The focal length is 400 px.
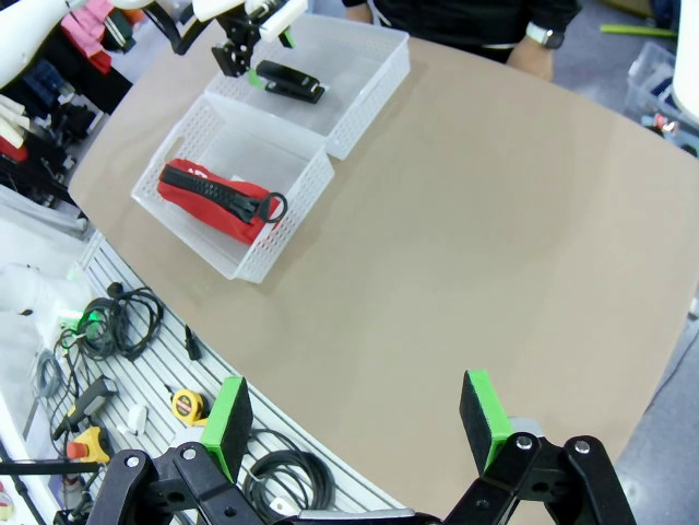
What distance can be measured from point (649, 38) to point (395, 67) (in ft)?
6.207

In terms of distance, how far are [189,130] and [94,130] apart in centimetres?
266.2

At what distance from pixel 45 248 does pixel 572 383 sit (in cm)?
213.8

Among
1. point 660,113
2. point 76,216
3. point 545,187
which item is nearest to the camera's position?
point 545,187

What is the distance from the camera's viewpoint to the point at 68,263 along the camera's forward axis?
5.642ft

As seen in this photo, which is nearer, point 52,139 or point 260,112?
point 260,112

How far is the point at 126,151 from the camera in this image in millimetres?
755

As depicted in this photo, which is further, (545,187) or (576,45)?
(576,45)

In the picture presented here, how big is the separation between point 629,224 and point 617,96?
143.3 cm

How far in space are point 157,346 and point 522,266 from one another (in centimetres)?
69.3

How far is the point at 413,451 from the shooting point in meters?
0.426

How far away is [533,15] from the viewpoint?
498 mm

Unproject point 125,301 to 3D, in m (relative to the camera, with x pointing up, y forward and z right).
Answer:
(-0.071, 0.798, -0.507)

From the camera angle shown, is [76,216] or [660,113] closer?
[660,113]

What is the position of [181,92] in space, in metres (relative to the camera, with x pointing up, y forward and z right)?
(0.382, 0.746, -0.362)

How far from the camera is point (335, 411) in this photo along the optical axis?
467 millimetres

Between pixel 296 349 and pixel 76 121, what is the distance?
9.968 feet

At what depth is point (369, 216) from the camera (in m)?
0.525

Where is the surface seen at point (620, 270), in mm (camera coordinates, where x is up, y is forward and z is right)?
(-1, 402, 327)

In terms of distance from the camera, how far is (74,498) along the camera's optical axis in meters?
0.692

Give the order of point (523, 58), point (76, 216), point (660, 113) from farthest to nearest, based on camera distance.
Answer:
point (76, 216)
point (660, 113)
point (523, 58)

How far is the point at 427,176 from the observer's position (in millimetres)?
514

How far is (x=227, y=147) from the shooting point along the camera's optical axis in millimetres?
643
